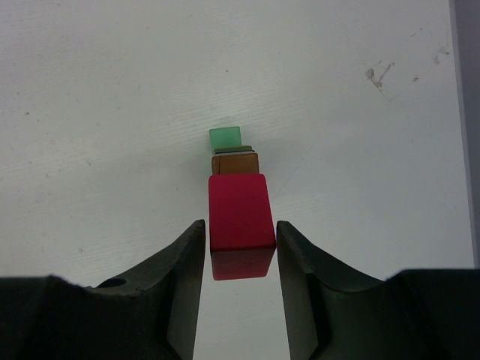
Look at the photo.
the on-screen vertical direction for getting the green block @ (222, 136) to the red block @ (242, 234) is down
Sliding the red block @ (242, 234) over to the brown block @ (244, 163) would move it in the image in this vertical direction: up.
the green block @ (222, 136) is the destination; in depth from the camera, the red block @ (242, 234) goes farther
